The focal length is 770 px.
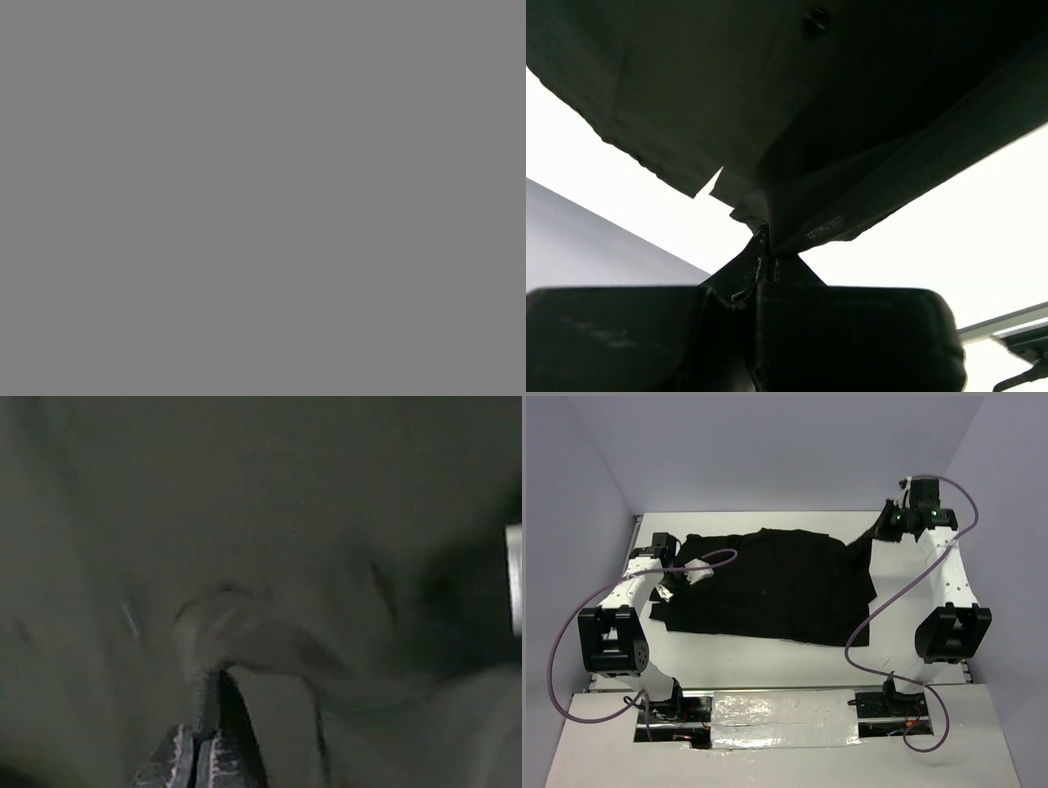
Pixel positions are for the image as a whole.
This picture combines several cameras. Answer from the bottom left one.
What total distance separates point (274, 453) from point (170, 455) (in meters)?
0.06

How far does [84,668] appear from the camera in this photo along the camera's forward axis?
47.8 centimetres

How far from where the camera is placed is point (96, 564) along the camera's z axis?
46.1 centimetres

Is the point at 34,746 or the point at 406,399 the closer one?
the point at 406,399

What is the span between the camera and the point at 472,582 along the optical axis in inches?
13.95

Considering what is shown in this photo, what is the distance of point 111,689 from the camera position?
1.538 ft

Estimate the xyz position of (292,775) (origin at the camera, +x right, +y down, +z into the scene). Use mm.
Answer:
(17, 97, 402)

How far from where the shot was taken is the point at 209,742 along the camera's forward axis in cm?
13.3

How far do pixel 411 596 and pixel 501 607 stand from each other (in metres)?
0.04

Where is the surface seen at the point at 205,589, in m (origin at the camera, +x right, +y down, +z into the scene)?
(-0.031, -0.001, 0.425)

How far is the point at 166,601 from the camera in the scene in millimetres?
440

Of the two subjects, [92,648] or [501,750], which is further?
[92,648]

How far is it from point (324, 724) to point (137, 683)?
12.7cm

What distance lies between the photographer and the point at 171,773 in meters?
0.11

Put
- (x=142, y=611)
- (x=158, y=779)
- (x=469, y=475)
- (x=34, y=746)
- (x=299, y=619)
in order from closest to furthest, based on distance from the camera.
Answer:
(x=158, y=779)
(x=469, y=475)
(x=299, y=619)
(x=142, y=611)
(x=34, y=746)

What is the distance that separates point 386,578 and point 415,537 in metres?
0.03

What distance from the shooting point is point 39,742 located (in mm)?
511
